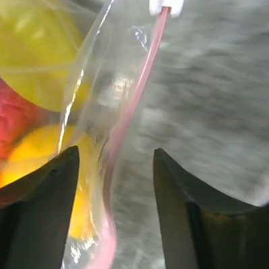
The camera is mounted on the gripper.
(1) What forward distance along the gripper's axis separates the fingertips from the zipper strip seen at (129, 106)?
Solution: Around 2.4 in
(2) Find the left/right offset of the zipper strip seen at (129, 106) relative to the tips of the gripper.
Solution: Right: 0.3 in
